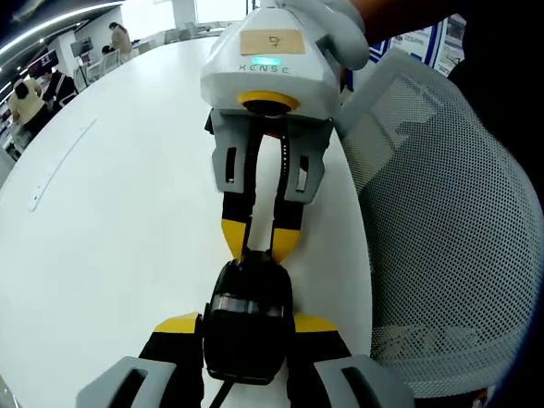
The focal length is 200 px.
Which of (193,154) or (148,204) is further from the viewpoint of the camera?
(193,154)

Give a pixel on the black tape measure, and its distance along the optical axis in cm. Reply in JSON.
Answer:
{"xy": [247, 295], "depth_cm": 9.1}

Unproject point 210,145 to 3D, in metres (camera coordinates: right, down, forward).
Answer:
(-0.089, -0.087, 0.271)

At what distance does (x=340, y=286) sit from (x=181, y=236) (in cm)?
17.1

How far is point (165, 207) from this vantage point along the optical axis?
208mm

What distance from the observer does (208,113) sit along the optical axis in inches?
12.80

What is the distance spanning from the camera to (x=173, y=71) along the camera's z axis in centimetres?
52.7

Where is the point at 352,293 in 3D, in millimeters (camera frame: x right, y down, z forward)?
(82, 87, 169)

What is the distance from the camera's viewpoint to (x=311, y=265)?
7.25 inches

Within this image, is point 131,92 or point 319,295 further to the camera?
point 131,92

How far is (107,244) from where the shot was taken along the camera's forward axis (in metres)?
0.175

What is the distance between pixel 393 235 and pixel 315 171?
15.7cm

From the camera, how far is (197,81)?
1.420 ft

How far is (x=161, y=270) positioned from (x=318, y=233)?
16.9 centimetres

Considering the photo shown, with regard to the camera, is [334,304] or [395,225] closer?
[334,304]

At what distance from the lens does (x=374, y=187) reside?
0.265m

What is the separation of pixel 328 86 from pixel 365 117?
31.2cm

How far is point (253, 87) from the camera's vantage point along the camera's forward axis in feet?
0.230
